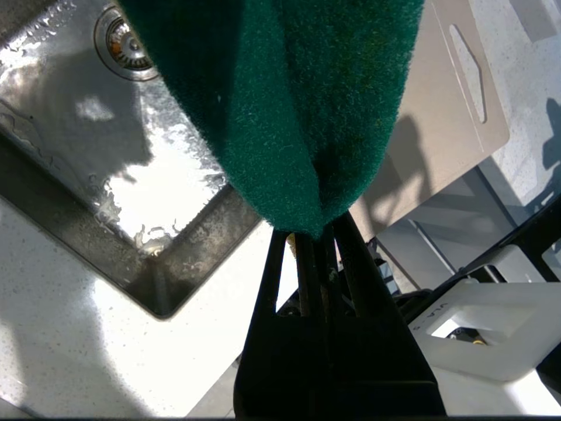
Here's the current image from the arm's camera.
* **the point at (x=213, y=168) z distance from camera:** 66.1 centimetres
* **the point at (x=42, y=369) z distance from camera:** 40.4 centimetres
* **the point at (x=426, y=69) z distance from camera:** 53.7 centimetres
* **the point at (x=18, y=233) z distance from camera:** 38.3 centimetres
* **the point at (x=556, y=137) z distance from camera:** 64.4 centimetres
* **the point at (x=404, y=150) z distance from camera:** 55.1 centimetres
